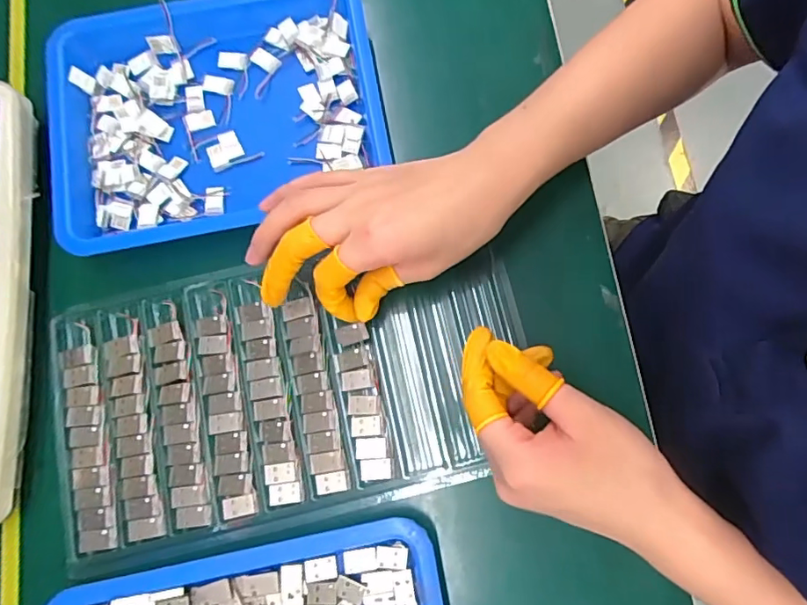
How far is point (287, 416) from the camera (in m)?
0.322
